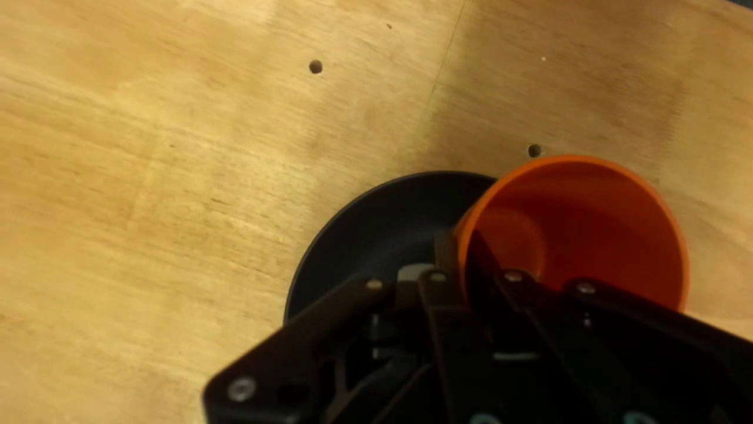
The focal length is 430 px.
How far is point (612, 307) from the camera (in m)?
0.112
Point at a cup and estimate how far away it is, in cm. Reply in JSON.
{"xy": [594, 212], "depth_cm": 18.2}
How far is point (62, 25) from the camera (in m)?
0.290
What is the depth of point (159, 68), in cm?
29.1
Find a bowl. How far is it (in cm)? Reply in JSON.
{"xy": [370, 241], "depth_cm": 24.1}
